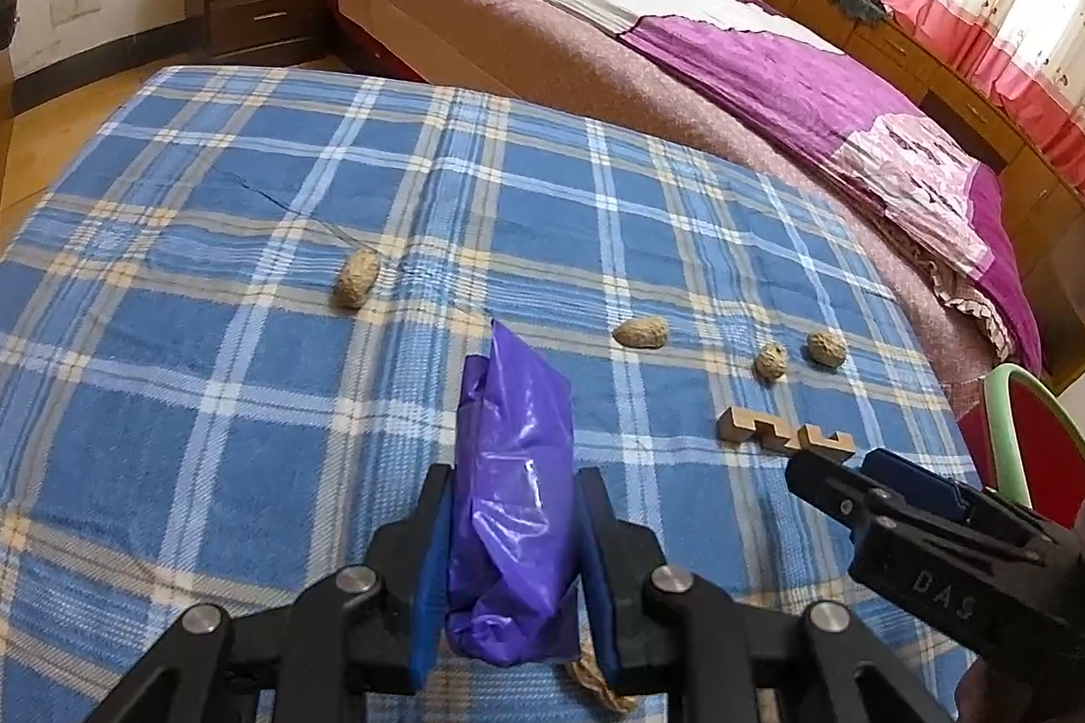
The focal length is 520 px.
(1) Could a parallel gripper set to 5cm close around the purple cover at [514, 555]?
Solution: Yes
